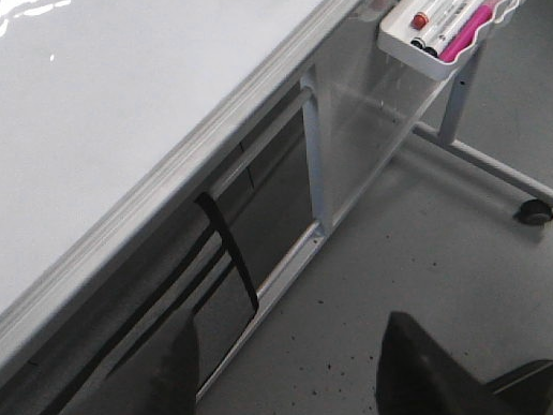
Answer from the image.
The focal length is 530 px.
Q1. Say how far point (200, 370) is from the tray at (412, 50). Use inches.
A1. approximately 15.8 inches

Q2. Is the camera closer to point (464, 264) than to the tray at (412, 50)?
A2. no

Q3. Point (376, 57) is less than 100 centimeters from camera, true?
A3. yes

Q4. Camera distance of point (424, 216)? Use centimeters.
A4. approximately 116.3 centimeters

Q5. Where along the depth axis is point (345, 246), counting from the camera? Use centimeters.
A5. approximately 114.6 centimeters

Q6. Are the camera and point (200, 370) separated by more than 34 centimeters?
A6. yes

